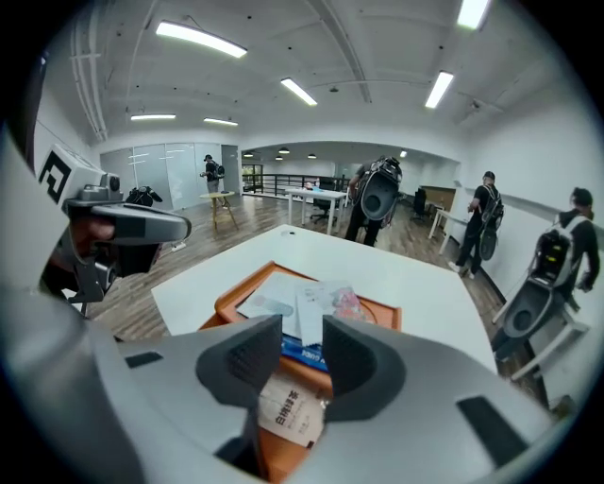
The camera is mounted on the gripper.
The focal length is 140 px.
Q: Say how much deeper the spot at pixel column 237, row 302 sits than the blue packet located at column 301, row 351. Answer in metres.
A: 0.06 m
Q: need distance the blue packet located at column 301, row 351 to the spot at pixel column 177, row 201
Answer in metres.
A: 5.80 m
Q: Which is nearer to the camera, would you say: the spot at pixel column 396, row 250 or the spot at pixel column 243, row 220?
A: The spot at pixel column 396, row 250
Q: what is distance of the spot at pixel column 182, row 200 to the camera
Answer in metres.
A: 3.89 m
